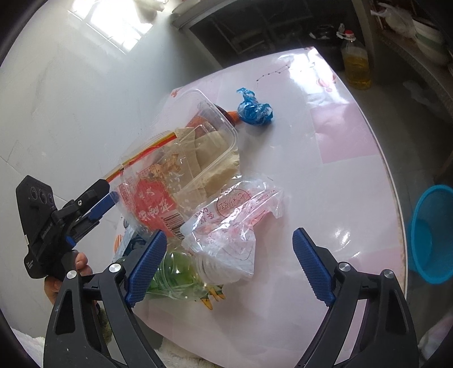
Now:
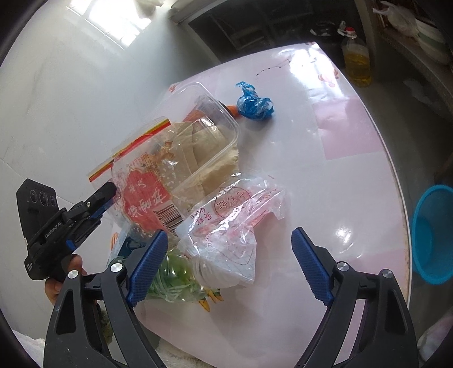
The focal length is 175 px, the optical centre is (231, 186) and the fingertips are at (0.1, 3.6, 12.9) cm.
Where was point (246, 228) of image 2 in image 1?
[246, 226]
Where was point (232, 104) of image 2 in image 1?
[233, 109]
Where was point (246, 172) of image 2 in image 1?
[247, 175]
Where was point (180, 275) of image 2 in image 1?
[184, 271]
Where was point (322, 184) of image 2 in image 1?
[319, 186]
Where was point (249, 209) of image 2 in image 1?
[249, 208]
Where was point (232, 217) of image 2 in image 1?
[233, 217]
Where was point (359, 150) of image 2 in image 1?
[355, 153]
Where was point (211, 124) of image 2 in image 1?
[212, 129]
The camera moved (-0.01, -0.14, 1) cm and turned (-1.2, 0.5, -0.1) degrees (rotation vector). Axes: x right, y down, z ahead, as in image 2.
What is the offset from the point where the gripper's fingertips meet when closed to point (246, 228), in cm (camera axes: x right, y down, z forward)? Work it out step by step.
Same point in image 1: (246, 226)
Lens distortion: small
With the camera's turn undone = (246, 226) rotated by (1.2, -0.5, 0.1) degrees = (244, 222)
Disparity in y = 222 - 228 = -6 px, too small to triangulate
Depth by eye ≈ 14.6 cm
Right of the camera = (x - centre x) · depth / focal length = (246 - 231) · 14.6 / 175 = 1.3 cm
Down from the camera = (y - centre y) · depth / focal length = (228 - 186) · 14.6 / 175 = 3.5 cm
From the fingertips = (right, down, depth) - fingertips = (1.3, 3.5, 14.6) - (0.1, 3.6, 12.9) = (1.2, -0.1, 1.7) cm
Between the fingers? no
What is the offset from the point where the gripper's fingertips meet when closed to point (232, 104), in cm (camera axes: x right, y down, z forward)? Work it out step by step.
Same point in image 1: (233, 109)
Lens distortion: small
With the camera's turn undone = (233, 109) rotated by (1.2, -0.5, 0.1) degrees = (232, 105)
Disparity in y = 105 - 104 = 1 px, too small to triangulate
Depth by eye ≈ 31.3 cm
Right of the camera ≈ 0.3 cm
Down from the camera ≈ -16.0 cm
From the fingertips = (right, down, depth) - fingertips = (0.3, -16.0, 31.3) - (0.1, 3.6, 12.9) = (0.2, -19.6, 18.4) cm
Between the fingers? no
